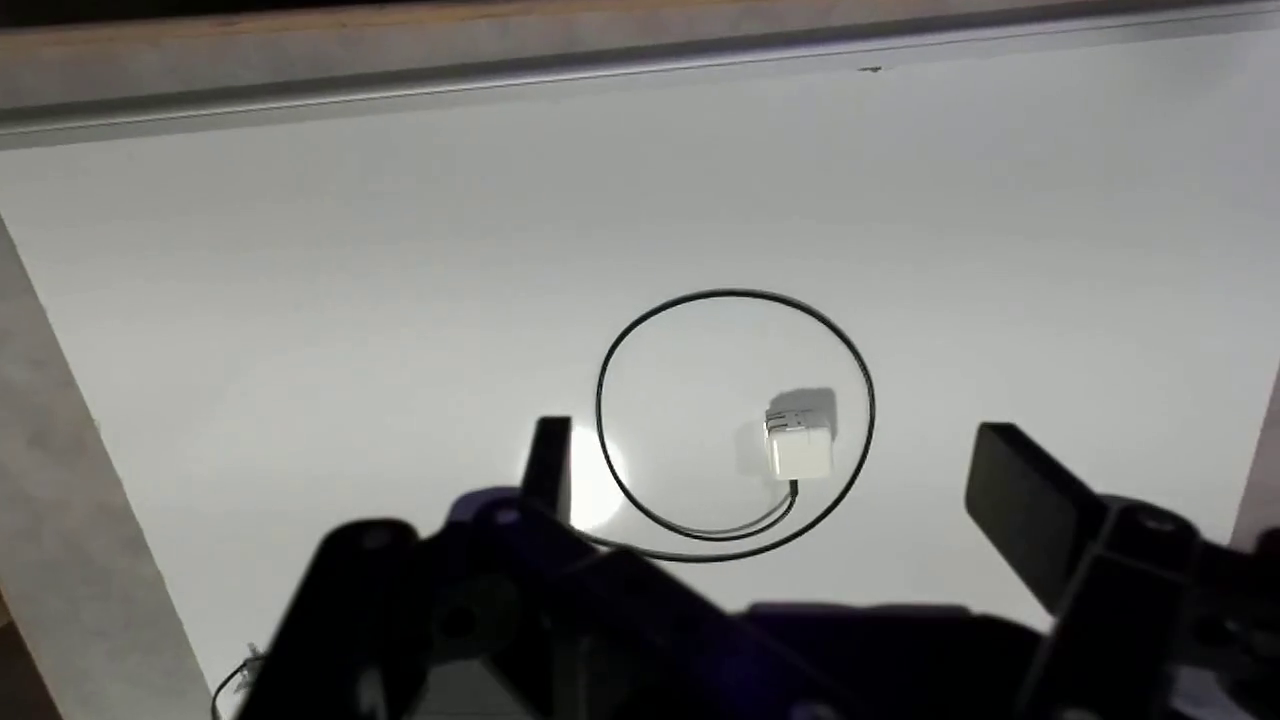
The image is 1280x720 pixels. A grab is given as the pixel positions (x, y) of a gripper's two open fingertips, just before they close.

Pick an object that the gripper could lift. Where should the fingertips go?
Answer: [[753, 444], [839, 433]]

